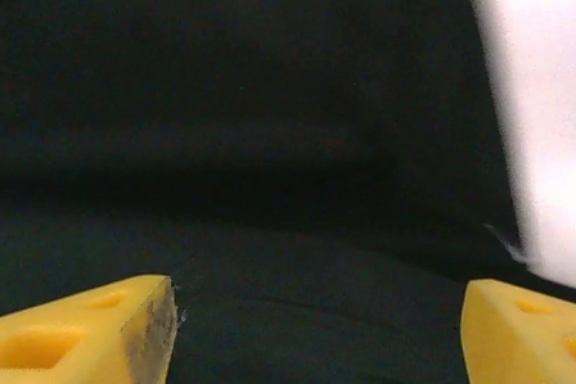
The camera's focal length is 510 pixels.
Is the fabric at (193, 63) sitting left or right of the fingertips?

Left.

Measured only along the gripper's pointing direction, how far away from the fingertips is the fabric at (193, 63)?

245 millimetres.

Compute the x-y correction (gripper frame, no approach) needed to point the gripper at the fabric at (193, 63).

Left 82 millimetres and down 43 millimetres.

